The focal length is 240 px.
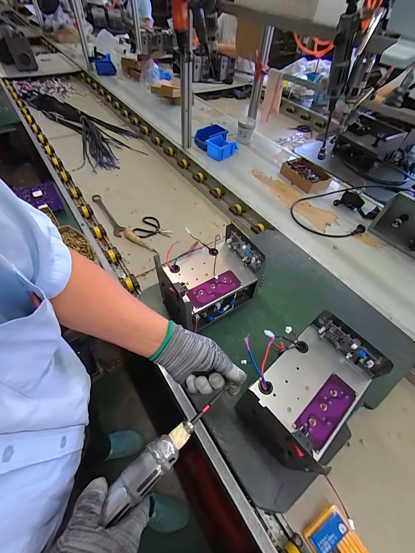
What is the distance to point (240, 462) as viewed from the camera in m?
0.49

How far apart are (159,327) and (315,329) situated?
0.35 metres

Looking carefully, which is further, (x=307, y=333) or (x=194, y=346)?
(x=307, y=333)

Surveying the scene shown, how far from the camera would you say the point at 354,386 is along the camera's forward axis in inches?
18.34

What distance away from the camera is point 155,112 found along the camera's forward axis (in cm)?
162.9

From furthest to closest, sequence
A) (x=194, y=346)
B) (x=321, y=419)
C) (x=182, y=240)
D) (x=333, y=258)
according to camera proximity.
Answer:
(x=182, y=240), (x=333, y=258), (x=321, y=419), (x=194, y=346)

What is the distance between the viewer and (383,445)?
598mm

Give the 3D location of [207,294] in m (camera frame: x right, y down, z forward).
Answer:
(-0.001, 0.043, 0.574)

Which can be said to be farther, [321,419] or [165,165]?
[165,165]

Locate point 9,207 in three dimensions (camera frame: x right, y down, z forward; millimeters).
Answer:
(-211, -74, 257)

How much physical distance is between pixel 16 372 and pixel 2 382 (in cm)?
1.4

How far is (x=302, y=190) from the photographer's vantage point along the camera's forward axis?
1.12 metres

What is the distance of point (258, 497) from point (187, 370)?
1.026ft

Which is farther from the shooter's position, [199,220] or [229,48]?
[229,48]

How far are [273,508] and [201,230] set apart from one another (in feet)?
2.81

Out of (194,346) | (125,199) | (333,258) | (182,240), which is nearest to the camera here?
(194,346)

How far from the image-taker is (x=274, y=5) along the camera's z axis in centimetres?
60.5

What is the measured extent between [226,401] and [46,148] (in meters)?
1.46

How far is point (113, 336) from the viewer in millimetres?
364

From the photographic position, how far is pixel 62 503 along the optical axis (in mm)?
306

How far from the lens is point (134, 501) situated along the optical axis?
29.1cm

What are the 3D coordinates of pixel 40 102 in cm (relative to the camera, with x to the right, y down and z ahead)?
(-121.3, -126.7, 175.2)

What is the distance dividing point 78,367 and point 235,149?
1.27 m
